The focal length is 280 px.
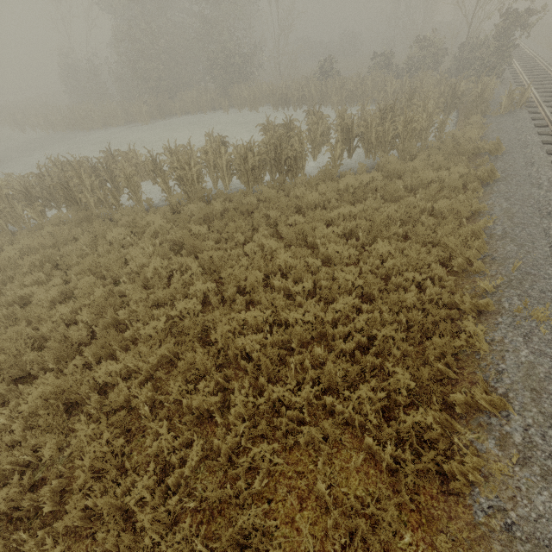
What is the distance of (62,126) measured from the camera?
26.1 metres

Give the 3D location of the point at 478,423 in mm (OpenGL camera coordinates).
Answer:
(2860, -2091, -3902)

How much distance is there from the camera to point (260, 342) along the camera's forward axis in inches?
214

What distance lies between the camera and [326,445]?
13.6ft

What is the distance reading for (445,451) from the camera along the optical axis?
387 cm

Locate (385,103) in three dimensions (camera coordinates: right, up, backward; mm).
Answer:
(5856, 9235, -14812)

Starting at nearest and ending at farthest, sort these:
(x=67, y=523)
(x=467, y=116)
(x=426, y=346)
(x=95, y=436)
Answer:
(x=67, y=523), (x=95, y=436), (x=426, y=346), (x=467, y=116)

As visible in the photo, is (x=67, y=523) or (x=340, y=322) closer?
(x=67, y=523)

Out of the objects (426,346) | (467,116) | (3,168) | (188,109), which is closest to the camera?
(426,346)

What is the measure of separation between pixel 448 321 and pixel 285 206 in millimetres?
5656

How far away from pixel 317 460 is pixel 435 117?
44.9 feet

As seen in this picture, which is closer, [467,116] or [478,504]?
[478,504]

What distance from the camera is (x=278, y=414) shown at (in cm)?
458

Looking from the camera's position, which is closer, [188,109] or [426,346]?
[426,346]

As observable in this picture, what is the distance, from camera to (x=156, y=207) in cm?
1121

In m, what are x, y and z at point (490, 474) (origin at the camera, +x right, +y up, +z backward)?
(2.66, -2.47, -3.42)

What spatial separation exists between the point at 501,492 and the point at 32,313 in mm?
9375

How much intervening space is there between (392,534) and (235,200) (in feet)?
29.8

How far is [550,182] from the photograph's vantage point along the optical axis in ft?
25.5

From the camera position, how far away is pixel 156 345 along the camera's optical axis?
552cm

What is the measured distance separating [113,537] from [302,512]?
2.46 metres

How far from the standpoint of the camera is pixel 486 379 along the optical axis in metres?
4.29
